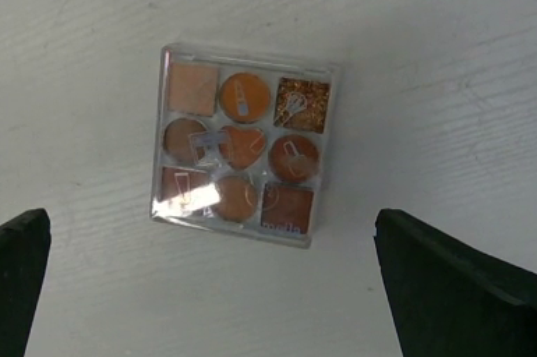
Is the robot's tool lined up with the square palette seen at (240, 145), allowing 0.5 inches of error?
No.
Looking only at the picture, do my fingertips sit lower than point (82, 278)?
No.
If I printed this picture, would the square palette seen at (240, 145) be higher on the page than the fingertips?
Yes.
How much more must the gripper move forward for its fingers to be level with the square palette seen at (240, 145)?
It's 55 millimetres.
